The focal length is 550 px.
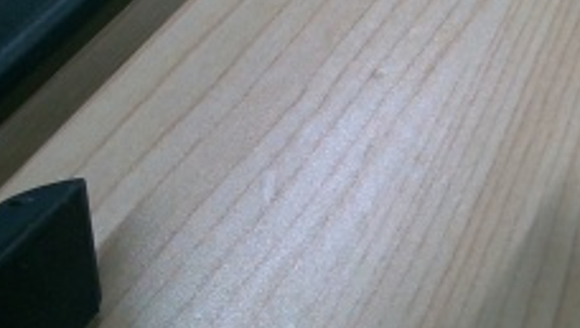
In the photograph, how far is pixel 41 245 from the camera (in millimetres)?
73

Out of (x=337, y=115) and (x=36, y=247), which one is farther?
(x=337, y=115)

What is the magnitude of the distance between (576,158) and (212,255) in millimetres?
77

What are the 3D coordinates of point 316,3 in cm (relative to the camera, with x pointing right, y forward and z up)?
(0.7, 13.3, 3.9)

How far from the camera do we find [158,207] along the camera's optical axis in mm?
111

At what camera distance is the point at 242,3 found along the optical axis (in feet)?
0.44

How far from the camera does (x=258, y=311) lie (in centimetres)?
10.1

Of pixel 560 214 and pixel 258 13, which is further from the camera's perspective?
pixel 258 13

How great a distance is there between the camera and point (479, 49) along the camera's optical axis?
0.13 meters

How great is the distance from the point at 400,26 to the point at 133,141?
0.218 feet

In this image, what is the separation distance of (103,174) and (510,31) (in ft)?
0.32

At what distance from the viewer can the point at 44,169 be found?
11.6cm

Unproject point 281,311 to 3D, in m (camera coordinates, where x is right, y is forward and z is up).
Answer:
(-0.002, 0.101, -0.027)

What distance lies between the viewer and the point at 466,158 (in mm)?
114

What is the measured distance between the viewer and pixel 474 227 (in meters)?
0.11

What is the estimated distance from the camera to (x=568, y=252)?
104 mm

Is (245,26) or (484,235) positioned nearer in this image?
(484,235)

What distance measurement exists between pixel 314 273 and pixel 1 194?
0.213ft

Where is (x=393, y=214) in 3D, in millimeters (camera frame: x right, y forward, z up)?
(20, 109, -10)

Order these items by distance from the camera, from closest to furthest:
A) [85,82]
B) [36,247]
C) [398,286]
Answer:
[36,247] → [398,286] → [85,82]

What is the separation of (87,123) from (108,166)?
0.040 feet

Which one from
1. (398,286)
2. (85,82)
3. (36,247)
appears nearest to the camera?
(36,247)
